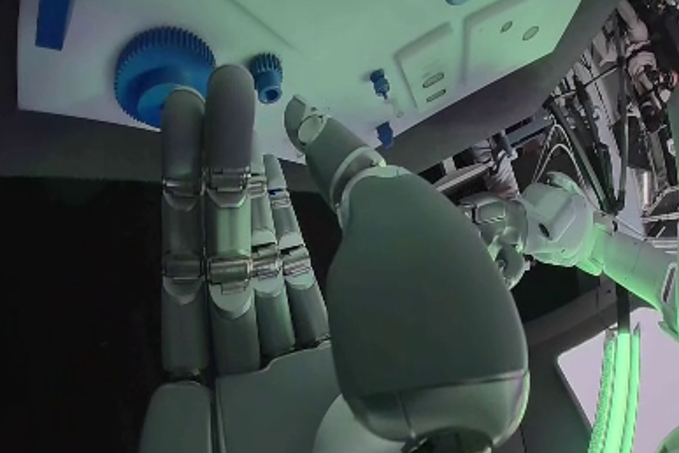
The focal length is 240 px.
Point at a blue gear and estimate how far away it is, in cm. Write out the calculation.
Location: (267, 69)
Edge pixels: (265, 53), (265, 102)
Size in the image = 102 - 53 = 49 px
Real size: about 2.7 cm
Depth = focal length * real size / size in the image = 240 * 2.7 / 49 = 13.2 cm
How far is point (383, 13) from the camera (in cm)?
13.5
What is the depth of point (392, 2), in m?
0.128
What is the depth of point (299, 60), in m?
0.154
